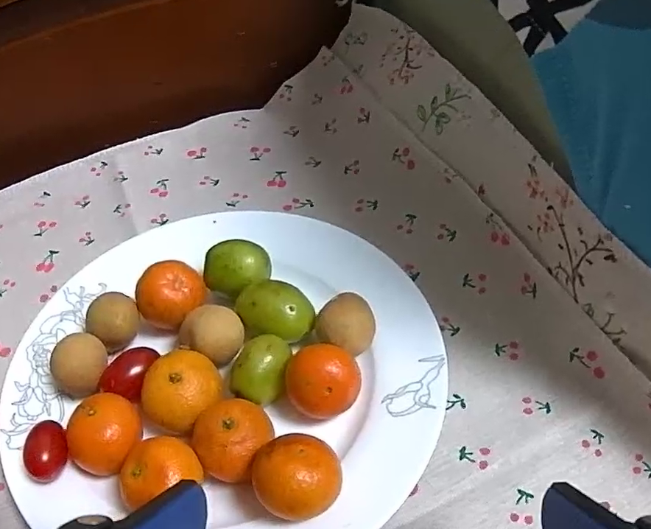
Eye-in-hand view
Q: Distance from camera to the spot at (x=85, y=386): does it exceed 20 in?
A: no
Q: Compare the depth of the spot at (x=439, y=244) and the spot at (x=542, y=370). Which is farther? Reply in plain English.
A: The spot at (x=439, y=244) sits farther back.
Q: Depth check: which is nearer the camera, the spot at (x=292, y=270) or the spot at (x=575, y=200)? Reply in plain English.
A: Pretty sure it's the spot at (x=575, y=200).
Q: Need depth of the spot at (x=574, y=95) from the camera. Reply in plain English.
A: I'd estimate 7.5 in.
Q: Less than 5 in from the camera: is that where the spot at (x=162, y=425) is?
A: no
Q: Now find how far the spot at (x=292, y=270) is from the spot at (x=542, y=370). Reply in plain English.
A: About 5.2 in.
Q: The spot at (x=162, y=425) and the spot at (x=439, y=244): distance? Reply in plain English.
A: About 6.7 in.
